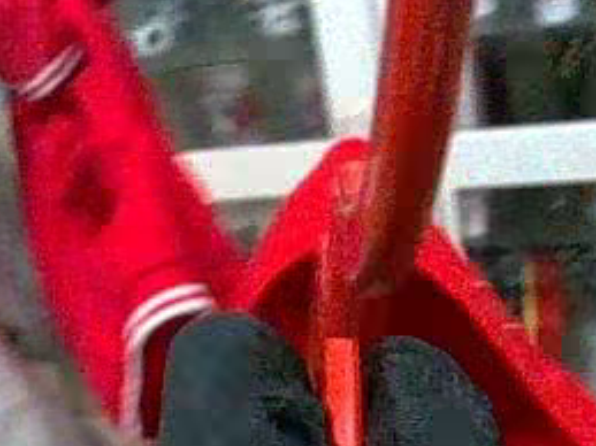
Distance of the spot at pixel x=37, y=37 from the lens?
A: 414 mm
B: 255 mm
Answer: A
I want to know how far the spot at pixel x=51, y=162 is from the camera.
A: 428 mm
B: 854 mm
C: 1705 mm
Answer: A
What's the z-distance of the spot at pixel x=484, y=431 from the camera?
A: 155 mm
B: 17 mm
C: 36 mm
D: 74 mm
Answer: D
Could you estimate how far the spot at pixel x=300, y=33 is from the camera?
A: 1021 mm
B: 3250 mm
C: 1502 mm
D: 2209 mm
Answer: A
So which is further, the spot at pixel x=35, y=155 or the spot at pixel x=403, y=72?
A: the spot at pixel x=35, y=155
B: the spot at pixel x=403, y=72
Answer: A
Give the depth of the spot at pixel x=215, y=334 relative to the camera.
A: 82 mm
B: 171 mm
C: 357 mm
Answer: A
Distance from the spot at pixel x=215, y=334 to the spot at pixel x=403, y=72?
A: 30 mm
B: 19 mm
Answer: A
